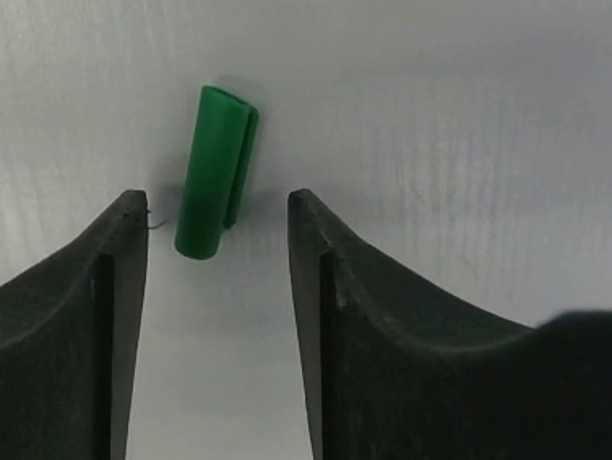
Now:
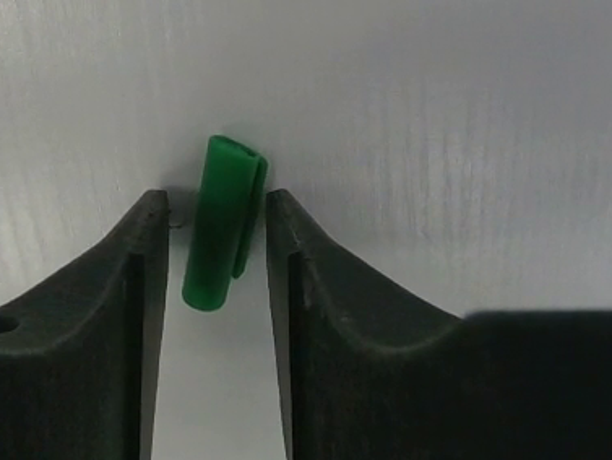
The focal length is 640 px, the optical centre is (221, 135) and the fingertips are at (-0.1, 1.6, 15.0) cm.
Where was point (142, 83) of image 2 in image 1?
[143, 74]
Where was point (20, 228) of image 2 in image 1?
[26, 216]
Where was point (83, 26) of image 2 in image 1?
[89, 21]
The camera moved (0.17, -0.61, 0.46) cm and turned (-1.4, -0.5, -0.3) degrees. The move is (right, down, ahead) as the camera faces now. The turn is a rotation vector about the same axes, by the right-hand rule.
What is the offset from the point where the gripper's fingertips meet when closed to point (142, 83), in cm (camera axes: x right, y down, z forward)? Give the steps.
Match in image 1: (143, 74)
Lens distortion: small
With the camera's turn undone = (143, 74) rotated by (1.4, 0.5, 0.3) degrees = (149, 58)
Disparity in y = 58 - 83 = -25 px
Pixels from centre = 58 - 135 = -77 px
Depth = (focal length * move down - pixels from centre * move ahead) / disparity = (640 * (-0.61) - (-77) * 0.46) / (-25) = (-390.4 - (-35.42)) / (-25) = -354.98 / (-25) = 14.2 cm
Right of the camera = (x - centre x) * depth / focal length = (142 - 221) * 14.2 / 640 = -1.8 cm
Down from the camera = (y - centre y) * depth / focal length = (83 - 135) * 14.2 / 640 = -1.2 cm
From the fingertips = (right, down, depth) - fingertips = (-1.8, -1.2, 14.2) - (-0.1, 1.6, 15.0) = (-1.7, -2.8, -0.8) cm
Between the fingers? no
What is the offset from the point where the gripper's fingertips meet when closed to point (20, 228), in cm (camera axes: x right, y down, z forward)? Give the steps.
Match in image 1: (26, 216)
Lens distortion: small
With the camera's turn undone = (26, 216) rotated by (1.4, 0.5, 0.3) degrees = (32, 199)
Disparity in y = 199 - 228 = -29 px
Pixels from centre = 199 - 135 = 64 px
Depth = (focal length * move down - pixels from centre * move ahead) / disparity = (640 * (-0.61) - 64 * 0.46) / (-29) = (-390.4 - 29.44) / (-29) = -419.84 / (-29) = 14.5 cm
Right of the camera = (x - centre x) * depth / focal length = (20 - 221) * 14.5 / 640 = -4.6 cm
Down from the camera = (y - centre y) * depth / focal length = (228 - 135) * 14.5 / 640 = 2.1 cm
From the fingertips = (right, down, depth) - fingertips = (-4.6, 2.1, 14.5) - (-0.1, 1.6, 15.0) = (-4.5, 0.5, -0.5) cm
Between the fingers? maybe
